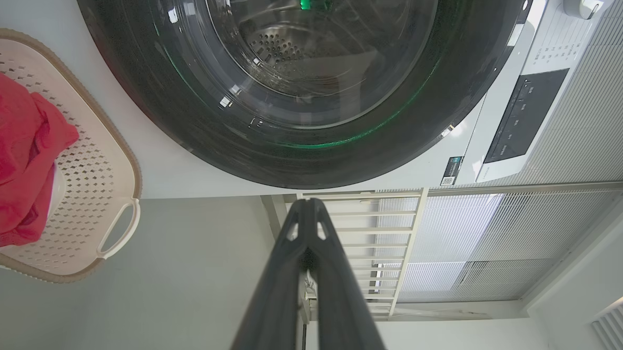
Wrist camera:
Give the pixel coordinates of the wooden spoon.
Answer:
not in the image
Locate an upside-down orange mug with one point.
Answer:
not in view
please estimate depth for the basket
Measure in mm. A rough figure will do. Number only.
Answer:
429
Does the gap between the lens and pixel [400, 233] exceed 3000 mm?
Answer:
nope
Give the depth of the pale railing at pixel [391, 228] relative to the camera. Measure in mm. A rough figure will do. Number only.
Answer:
1722
